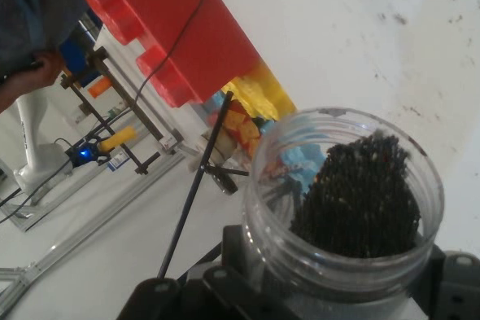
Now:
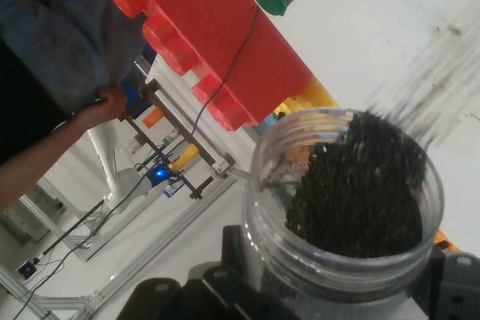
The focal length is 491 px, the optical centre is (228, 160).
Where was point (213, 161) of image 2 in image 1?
[161, 136]
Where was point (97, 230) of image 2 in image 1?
[39, 200]
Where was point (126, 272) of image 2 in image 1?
[65, 245]
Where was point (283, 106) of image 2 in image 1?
[231, 85]
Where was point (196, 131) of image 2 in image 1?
[145, 104]
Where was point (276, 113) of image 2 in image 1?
[224, 92]
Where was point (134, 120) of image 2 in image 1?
[80, 89]
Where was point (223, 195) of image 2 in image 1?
[170, 171]
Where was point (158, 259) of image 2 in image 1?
[99, 233]
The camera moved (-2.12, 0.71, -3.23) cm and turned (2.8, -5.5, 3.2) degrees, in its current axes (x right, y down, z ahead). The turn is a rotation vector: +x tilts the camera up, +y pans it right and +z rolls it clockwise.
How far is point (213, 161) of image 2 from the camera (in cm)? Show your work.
Same point in image 1: (161, 136)
Lens distortion: small
Corrected for the turn = (161, 136) rotated by (-2.8, 5.5, -3.2) degrees = (208, 163)
Parallax in x = 208 - 213 = -5 px, too small to triangulate
Estimated depth ≈ 251.0 cm
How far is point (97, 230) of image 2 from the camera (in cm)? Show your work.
Same point in image 1: (39, 200)
Lens distortion: small
Corrected for the turn = (39, 200) rotated by (-2.8, 5.5, -3.2) degrees = (94, 232)
Parallax in x = 94 - 97 = -3 px, too small to triangulate
Estimated depth ≈ 440.9 cm
